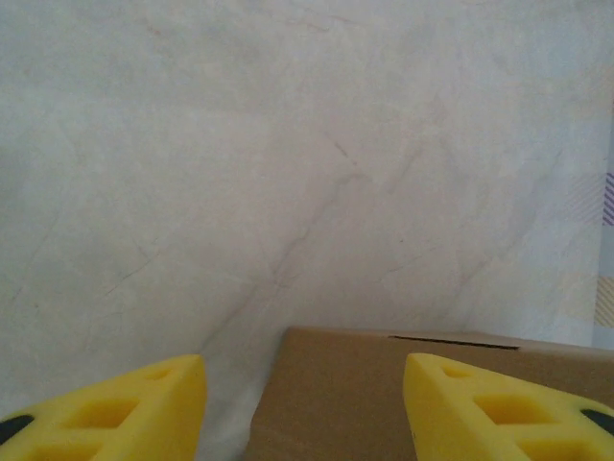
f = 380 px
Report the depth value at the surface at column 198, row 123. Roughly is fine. 5 in
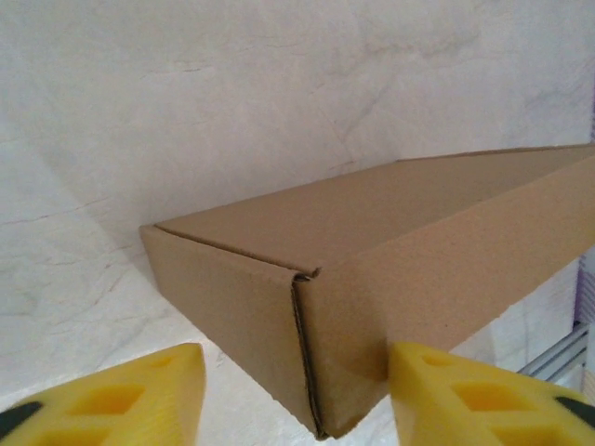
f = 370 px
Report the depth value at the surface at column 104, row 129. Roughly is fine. 7 in
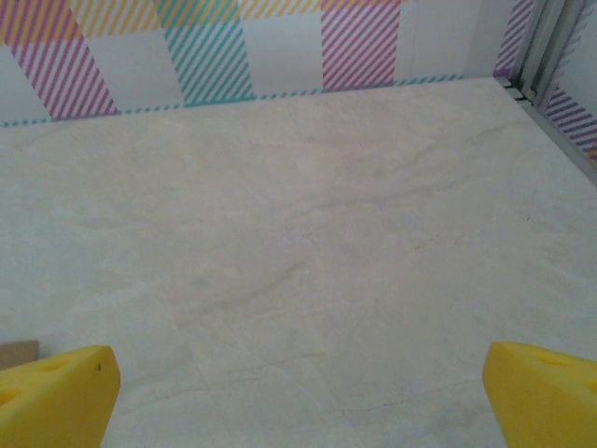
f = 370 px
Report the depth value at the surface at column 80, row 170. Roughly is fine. 14 in
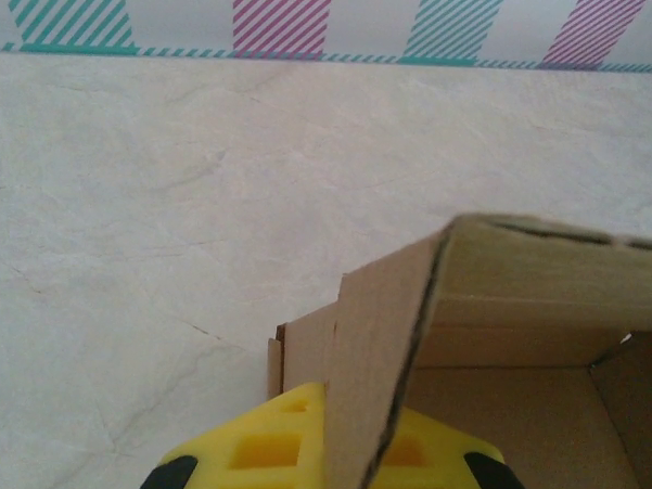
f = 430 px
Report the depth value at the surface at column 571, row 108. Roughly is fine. 17 in
